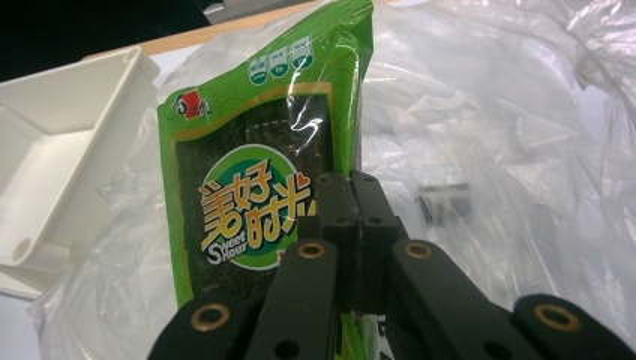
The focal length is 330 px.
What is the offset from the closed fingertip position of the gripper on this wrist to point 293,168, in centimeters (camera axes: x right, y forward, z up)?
(-1.8, 1.4, 1.1)

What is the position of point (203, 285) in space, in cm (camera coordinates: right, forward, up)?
(-5.1, 14.6, -4.8)

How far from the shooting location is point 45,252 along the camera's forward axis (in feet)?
0.696

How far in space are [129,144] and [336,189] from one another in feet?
0.798

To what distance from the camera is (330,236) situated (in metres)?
0.078

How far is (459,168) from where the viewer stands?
0.199 meters

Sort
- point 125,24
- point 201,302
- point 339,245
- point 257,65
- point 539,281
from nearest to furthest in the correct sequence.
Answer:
1. point 201,302
2. point 339,245
3. point 257,65
4. point 539,281
5. point 125,24

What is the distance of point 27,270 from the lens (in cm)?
21.2

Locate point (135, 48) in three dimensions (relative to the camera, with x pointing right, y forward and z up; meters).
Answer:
(-0.158, 0.282, 0.114)

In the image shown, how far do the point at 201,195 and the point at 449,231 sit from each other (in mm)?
140

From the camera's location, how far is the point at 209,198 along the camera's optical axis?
14.7 centimetres

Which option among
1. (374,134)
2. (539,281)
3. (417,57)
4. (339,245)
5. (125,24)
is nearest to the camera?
(339,245)

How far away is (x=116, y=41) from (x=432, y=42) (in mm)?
1500

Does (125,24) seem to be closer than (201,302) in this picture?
No

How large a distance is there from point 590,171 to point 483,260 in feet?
0.222

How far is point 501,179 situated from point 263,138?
127 millimetres

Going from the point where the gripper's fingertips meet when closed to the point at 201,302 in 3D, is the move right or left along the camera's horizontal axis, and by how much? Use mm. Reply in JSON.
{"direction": "left", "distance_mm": 30}

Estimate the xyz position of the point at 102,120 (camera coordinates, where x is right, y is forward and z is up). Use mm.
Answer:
(-165, 249, 45)

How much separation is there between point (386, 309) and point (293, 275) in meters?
0.029

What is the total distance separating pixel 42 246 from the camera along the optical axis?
0.691ft

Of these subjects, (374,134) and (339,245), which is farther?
(374,134)

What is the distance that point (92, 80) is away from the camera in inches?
12.90

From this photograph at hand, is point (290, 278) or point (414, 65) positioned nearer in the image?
point (290, 278)

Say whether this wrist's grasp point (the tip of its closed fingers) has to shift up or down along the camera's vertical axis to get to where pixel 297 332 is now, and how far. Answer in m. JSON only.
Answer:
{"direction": "down", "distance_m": 0.017}

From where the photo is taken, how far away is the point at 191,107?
0.511ft

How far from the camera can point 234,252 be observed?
0.136m

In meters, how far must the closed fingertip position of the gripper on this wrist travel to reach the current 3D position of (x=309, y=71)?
0.051
